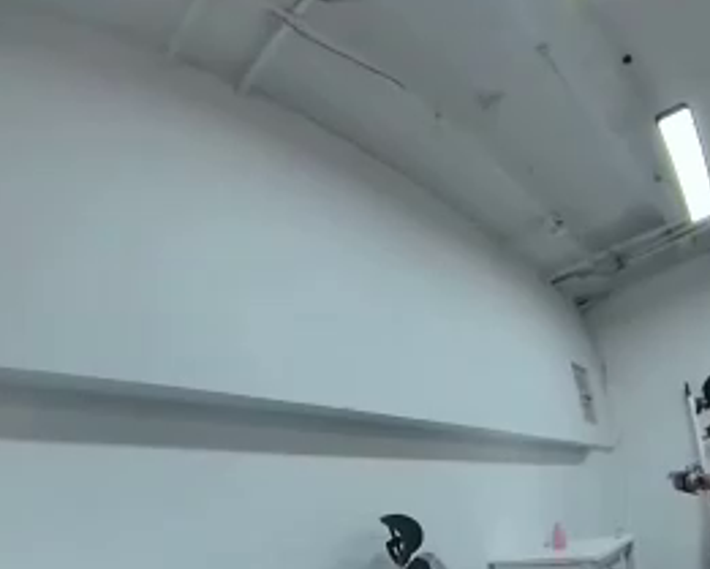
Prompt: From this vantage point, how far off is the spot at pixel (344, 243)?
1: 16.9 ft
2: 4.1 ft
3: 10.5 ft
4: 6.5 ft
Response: 4

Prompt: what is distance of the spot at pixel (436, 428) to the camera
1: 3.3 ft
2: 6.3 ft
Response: 2

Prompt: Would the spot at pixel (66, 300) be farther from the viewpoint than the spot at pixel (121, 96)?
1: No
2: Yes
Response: 1

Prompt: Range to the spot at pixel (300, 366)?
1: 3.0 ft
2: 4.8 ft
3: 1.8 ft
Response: 2

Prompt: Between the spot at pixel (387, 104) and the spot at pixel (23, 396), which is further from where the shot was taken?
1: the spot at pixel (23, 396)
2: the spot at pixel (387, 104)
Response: 2

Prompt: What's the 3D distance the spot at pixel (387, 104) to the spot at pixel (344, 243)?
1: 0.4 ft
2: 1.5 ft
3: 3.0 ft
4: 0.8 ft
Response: 3

